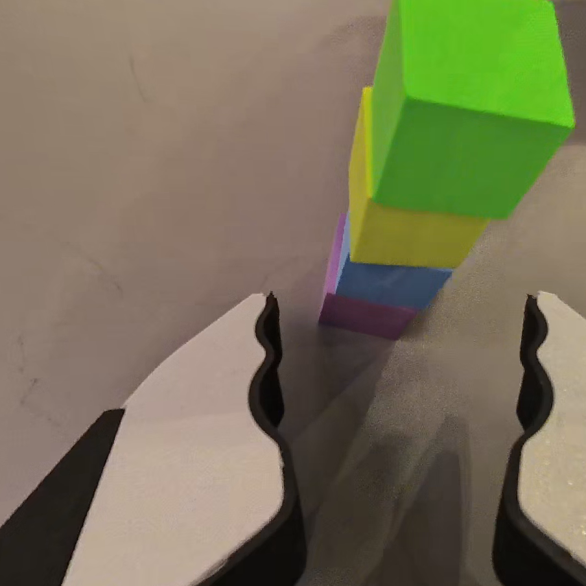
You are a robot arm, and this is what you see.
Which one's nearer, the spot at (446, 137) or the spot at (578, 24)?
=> the spot at (446, 137)
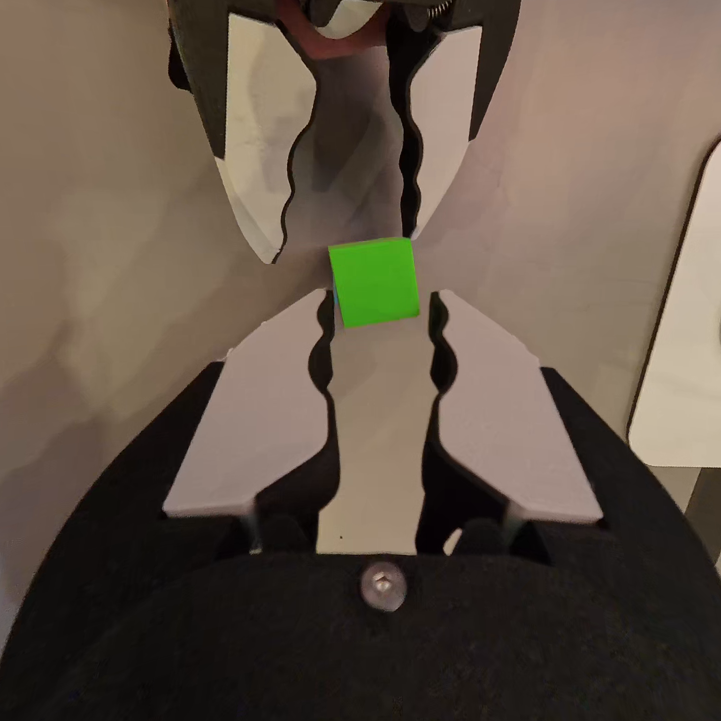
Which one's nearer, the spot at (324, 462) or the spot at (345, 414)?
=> the spot at (324, 462)
